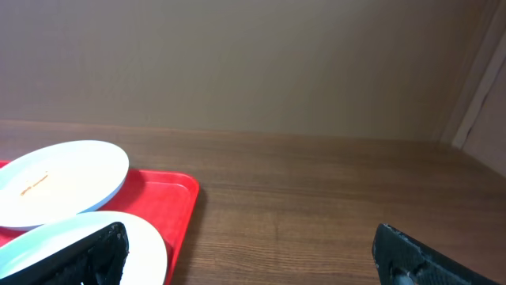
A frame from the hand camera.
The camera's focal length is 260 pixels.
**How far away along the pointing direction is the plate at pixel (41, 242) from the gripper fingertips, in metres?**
Roughly 0.138m.

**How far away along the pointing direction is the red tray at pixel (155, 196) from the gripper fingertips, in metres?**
Roughly 0.241m.

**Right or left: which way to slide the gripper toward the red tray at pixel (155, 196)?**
Left.

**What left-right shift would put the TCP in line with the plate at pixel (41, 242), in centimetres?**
23.5cm left.

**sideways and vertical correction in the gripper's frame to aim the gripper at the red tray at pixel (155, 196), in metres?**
0.144m left / 0.163m down.

